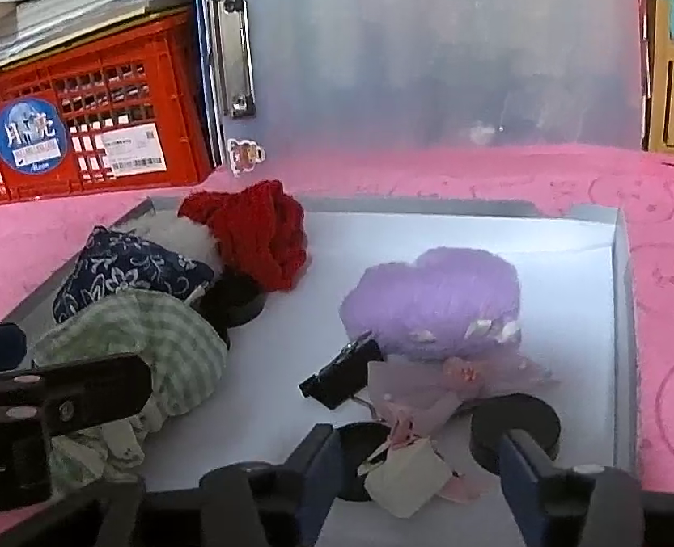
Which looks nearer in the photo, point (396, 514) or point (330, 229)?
point (396, 514)

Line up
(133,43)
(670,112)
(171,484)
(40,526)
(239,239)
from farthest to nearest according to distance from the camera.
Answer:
(133,43)
(670,112)
(239,239)
(171,484)
(40,526)

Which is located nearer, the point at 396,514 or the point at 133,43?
the point at 396,514

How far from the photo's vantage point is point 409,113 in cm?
44.3

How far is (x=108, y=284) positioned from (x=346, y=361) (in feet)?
0.39

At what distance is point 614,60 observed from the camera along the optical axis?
1.267ft

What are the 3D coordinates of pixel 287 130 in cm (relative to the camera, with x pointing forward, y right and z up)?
(45.8, -4.0, 11.0)

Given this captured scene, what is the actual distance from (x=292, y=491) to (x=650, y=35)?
433mm

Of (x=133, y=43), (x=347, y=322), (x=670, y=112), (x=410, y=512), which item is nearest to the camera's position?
(x=410, y=512)

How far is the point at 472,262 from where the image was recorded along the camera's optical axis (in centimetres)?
26.1

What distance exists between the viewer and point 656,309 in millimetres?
266

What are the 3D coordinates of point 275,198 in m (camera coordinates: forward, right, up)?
(0.332, -0.034, 0.042)

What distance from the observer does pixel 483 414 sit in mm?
213

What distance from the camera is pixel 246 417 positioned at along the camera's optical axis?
25.0cm

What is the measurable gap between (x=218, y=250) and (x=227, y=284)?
0.80 inches

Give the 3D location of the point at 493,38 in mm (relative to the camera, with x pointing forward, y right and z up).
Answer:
(406, 110, 173)

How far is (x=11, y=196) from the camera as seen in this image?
57.5cm

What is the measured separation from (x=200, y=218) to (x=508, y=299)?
18.0cm

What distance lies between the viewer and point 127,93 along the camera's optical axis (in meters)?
0.48

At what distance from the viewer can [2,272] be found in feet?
1.40

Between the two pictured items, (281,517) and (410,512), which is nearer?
(281,517)

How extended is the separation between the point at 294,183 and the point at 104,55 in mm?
205

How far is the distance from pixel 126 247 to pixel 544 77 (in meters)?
0.31
